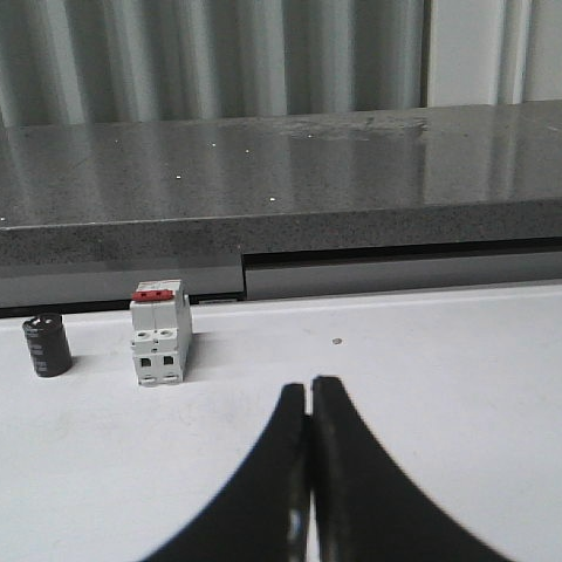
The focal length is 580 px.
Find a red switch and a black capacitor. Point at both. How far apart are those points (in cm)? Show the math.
Red switch: pixel (153, 296), depth: about 45.2 cm
Black capacitor: pixel (47, 345), depth: about 46.9 cm
Offset across the image: about 9.9 cm
Depth offset = 46.9 - 45.2 = 1.7 cm
Total distance = sqrt(offset across the image^2 + depth offset^2) = sqrt(9.9^2 + 1.7^2) = 10.0 cm
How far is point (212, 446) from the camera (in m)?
0.397
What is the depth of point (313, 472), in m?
0.088
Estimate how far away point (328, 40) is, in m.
1.046
